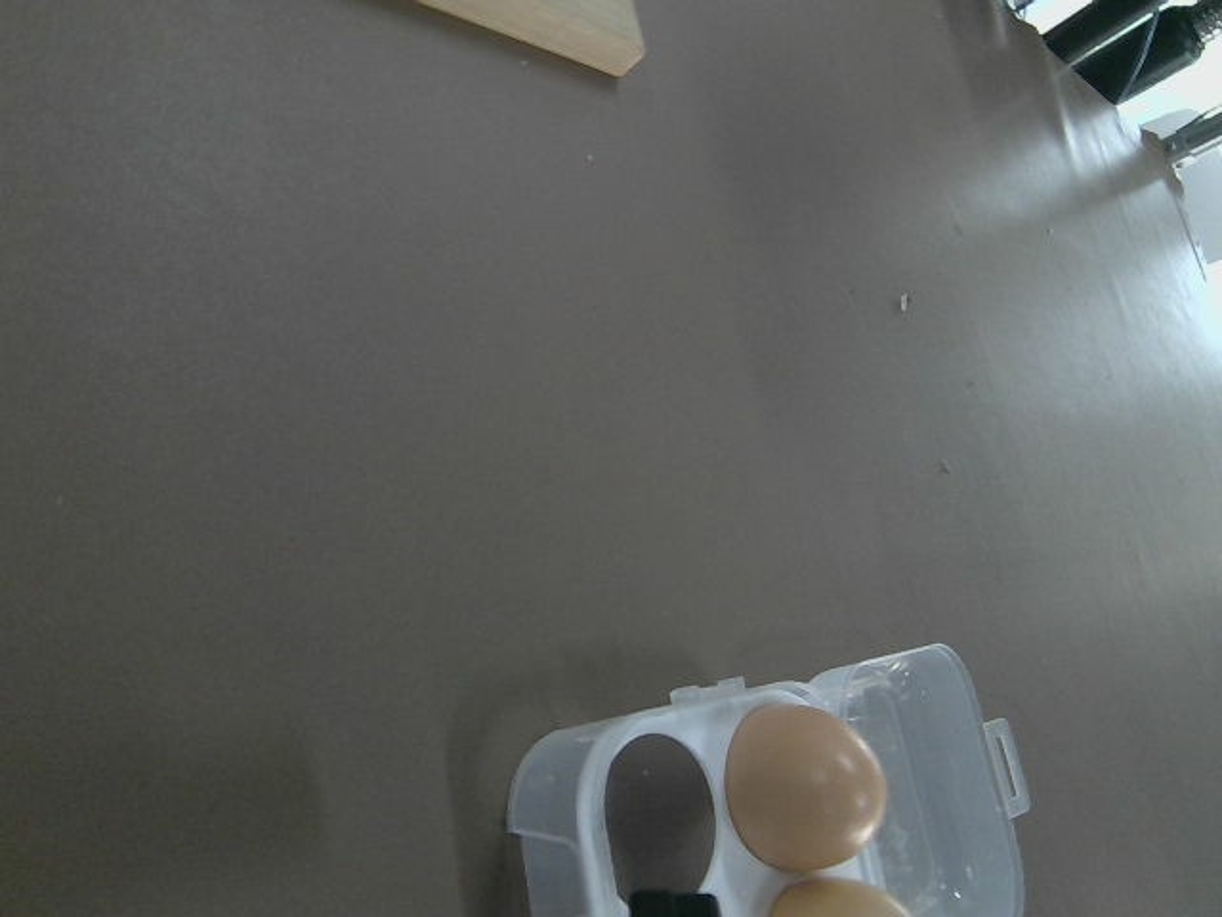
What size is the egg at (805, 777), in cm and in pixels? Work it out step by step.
Real size ~ 4.1 cm
Opposite edges: (805, 707), (805, 870)
Size in the image = 870 - 707 = 163 px
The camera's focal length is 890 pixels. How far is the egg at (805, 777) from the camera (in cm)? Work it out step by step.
Distance from the camera = focal length * real size / size in the image = 890 * 4.1 / 163 = 22.4 cm
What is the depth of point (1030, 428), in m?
0.53
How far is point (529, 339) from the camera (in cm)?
28.0
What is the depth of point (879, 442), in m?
0.41
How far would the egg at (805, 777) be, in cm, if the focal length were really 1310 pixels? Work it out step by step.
Distance from the camera = focal length * real size / size in the image = 1310 * 4.1 / 163 = 33.0 cm
